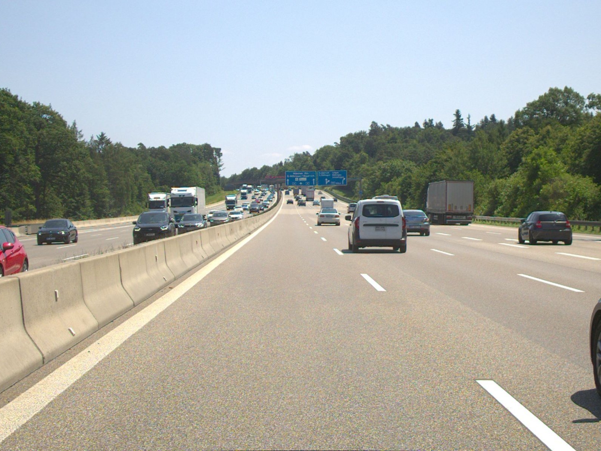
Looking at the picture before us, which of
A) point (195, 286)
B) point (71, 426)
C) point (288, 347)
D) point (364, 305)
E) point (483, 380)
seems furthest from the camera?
point (195, 286)

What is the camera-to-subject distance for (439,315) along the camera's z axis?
17776 mm

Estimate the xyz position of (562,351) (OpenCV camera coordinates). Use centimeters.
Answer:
(278, 132, 1364)

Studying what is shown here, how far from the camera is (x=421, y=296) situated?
21642 millimetres

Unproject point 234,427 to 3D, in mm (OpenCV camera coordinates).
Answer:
(-452, 1380, 8843)

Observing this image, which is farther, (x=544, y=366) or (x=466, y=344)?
(x=466, y=344)

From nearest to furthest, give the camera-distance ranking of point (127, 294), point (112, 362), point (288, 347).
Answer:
point (112, 362)
point (288, 347)
point (127, 294)

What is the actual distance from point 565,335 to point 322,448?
7730mm

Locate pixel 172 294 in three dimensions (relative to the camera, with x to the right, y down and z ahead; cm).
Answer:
(-211, 114, 2130)

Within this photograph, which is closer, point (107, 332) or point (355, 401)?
point (355, 401)

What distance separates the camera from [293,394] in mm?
10376

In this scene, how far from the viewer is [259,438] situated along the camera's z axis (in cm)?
831

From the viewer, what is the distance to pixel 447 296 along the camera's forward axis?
71.3ft

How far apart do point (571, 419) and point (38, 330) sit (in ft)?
17.3

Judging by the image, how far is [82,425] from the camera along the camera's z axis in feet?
28.7

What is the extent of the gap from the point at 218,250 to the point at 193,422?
91.2 feet

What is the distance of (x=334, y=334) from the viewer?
1509cm

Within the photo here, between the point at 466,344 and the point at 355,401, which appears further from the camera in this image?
the point at 466,344

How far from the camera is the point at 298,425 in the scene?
8.91 meters

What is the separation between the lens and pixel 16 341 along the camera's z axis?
1117cm

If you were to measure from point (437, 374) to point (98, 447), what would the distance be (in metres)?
4.39

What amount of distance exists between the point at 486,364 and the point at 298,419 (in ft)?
12.2

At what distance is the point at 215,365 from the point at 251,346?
1.92 meters
